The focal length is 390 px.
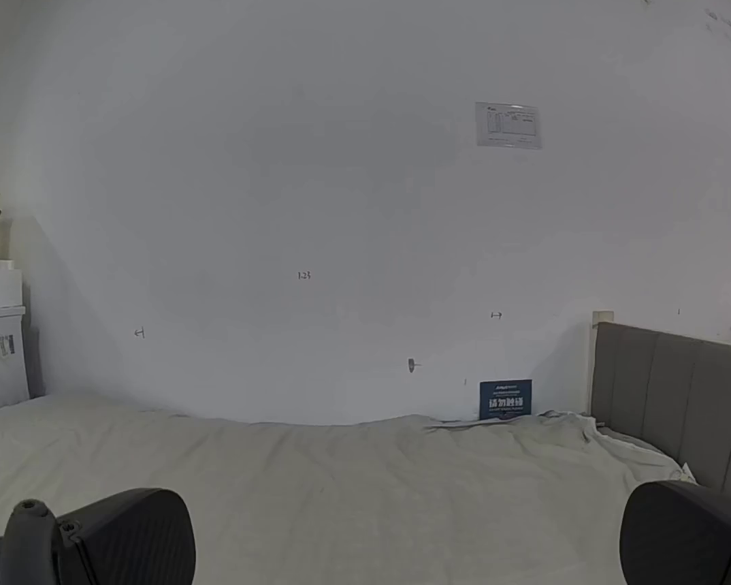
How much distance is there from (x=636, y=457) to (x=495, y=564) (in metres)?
0.447

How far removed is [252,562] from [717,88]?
2262 mm

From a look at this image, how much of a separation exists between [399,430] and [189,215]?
3.228ft

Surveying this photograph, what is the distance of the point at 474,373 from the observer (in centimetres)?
118.0

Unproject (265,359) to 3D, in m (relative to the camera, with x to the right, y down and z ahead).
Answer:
(-0.328, 0.217, 1.230)

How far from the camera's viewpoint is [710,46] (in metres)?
1.061

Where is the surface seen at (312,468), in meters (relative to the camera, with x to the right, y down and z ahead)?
(-0.131, 0.404, 0.835)

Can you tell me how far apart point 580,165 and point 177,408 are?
5.425ft

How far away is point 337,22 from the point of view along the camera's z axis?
3.915 ft

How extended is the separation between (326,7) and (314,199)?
0.761m

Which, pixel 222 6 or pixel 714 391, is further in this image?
pixel 222 6

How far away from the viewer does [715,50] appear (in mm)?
1057

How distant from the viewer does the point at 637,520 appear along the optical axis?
2.67 inches

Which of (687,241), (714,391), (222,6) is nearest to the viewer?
(714,391)

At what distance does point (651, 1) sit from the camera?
42.78 inches

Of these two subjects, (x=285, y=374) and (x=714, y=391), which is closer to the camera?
(x=714, y=391)

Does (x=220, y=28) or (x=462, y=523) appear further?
(x=220, y=28)

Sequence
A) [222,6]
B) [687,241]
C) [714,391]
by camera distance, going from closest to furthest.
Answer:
[714,391] → [687,241] → [222,6]

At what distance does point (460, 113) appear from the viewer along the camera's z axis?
1.173 m

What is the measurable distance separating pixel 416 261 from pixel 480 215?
0.836ft

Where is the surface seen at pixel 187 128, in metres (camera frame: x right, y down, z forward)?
(-0.657, -0.587, 1.242)

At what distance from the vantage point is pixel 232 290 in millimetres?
1238

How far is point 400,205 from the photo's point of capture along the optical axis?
1193 millimetres
